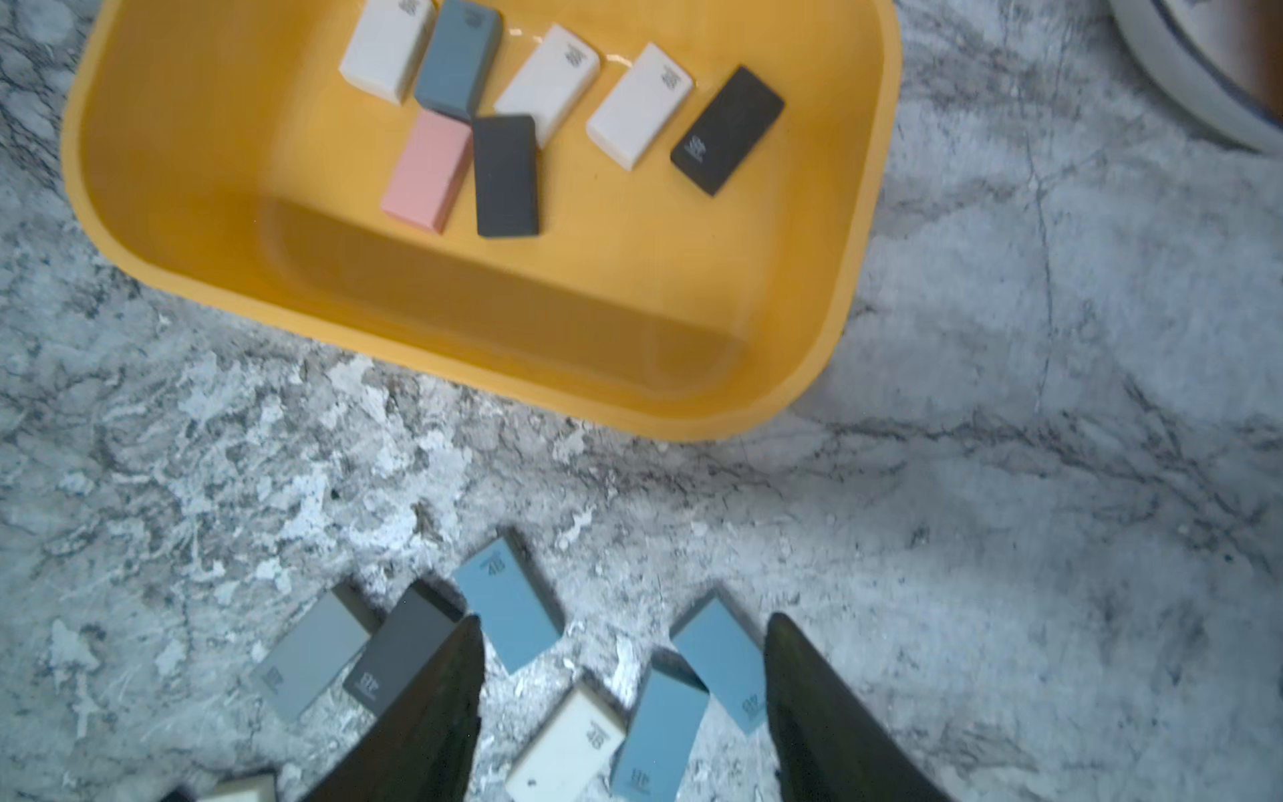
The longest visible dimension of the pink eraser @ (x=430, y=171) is 47 mm.
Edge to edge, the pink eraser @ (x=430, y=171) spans 27 mm.
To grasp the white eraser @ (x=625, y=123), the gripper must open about 26 mm.
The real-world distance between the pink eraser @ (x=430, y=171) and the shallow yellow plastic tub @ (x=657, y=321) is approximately 115 mm.
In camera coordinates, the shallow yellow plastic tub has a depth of 198 mm.
